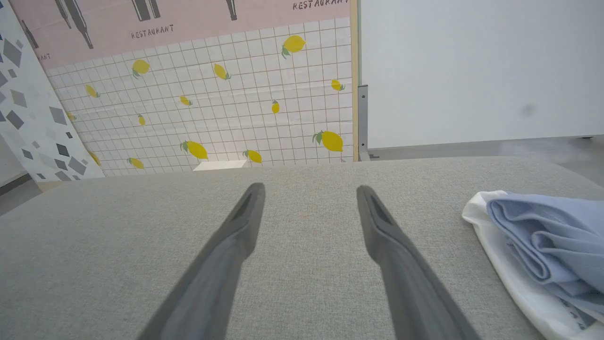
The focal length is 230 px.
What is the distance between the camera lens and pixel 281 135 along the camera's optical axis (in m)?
0.938

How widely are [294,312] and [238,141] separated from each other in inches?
33.94

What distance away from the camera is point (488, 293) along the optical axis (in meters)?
0.185

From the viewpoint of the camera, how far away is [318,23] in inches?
28.96

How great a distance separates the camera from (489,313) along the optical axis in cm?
17.2

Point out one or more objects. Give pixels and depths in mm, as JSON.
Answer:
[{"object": "garment", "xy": [543, 232], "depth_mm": 167}]

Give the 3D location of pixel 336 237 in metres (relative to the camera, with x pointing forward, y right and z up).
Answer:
(0.256, 0.037, -0.074)

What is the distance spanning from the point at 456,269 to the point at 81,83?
4.460 ft

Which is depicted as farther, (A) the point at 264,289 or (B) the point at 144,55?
(B) the point at 144,55

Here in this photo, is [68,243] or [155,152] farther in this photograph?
[155,152]

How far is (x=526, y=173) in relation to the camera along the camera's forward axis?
1.103ft

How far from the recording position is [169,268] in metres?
0.246

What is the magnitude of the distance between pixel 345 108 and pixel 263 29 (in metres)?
0.386

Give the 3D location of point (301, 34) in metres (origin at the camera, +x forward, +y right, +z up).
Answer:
(0.756, -0.002, 0.442)

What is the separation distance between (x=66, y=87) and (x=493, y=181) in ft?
4.810

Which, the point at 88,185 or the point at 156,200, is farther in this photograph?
the point at 88,185

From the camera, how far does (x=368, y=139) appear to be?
3.588 feet

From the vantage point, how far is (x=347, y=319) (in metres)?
0.181
